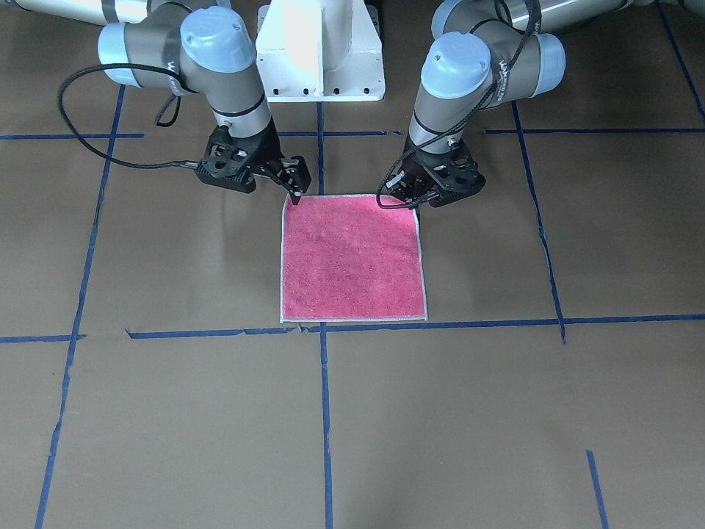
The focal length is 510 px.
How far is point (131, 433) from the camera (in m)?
0.755
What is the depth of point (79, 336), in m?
0.813
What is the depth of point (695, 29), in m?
1.160
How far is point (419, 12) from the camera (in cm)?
114.0
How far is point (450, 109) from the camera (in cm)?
64.0
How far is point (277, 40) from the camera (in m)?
1.039
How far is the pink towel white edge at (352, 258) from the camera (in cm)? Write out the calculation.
Physical size ≈ 24.6 cm
Edges: (282, 258), (422, 258)
Size in pixels = 422 - 282 = 140 px
Depth = focal length × physical size / size in pixels = 510 × 24.6 / 140 = 89.6 cm
